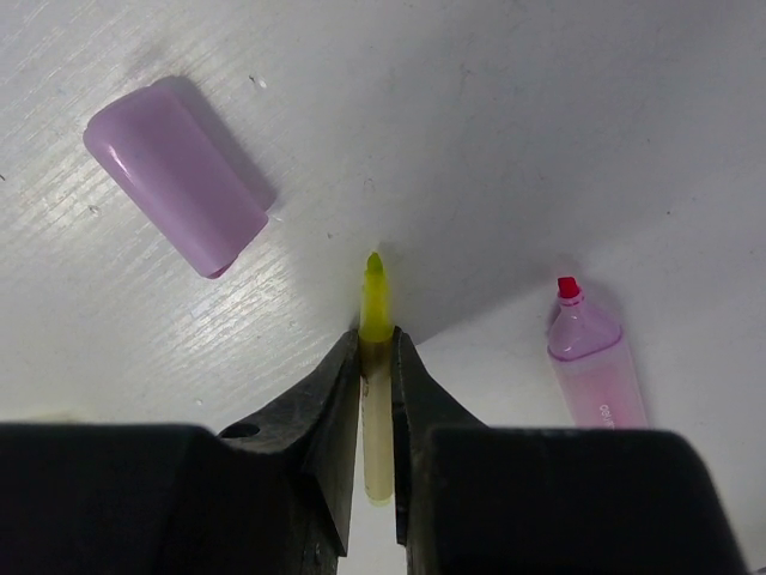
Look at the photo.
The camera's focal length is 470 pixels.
For the purple pen cap located at column 145, row 138 to reach the location of the pink pen located at column 589, row 352, what distances along the camera's left/right, up/down and forward/back are needed? Report lengths in millimetres. right by 112; down by 51; forward by 44
The yellow pen located at column 376, row 328: which way does the purple pen cap located at column 145, row 138 have to move to get there, right or left? right
Given a 9.6 millimeters finger opening, is the purple pen cap located at column 145, row 138 narrow enough? no
In the wrist camera image, which vertical direction is the yellow pen located at column 376, row 328 from the purple pen cap located at column 145, row 138? Reply with down or up. down
